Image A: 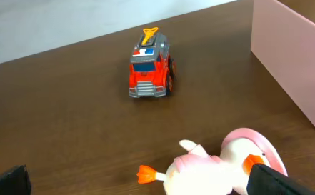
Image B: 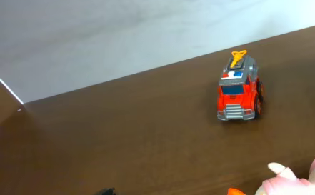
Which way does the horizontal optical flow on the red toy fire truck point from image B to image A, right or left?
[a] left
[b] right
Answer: a
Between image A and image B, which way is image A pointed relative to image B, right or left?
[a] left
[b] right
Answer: b
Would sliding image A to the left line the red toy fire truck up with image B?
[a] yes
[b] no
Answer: b
